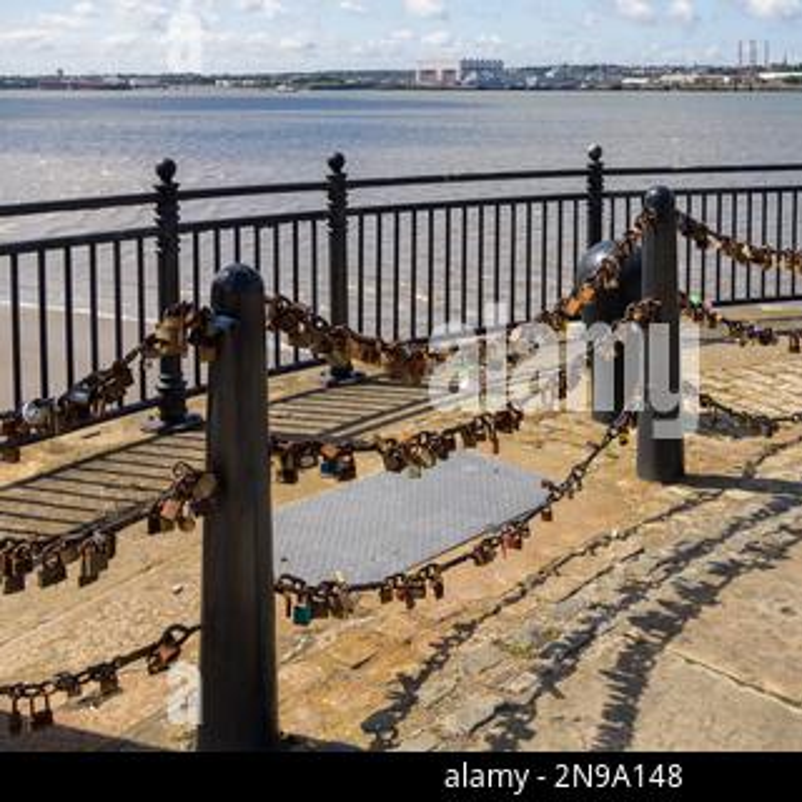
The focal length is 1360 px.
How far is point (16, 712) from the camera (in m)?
3.963
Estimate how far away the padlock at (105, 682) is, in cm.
401.6
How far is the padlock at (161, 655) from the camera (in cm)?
408.6
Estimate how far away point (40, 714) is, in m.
3.976
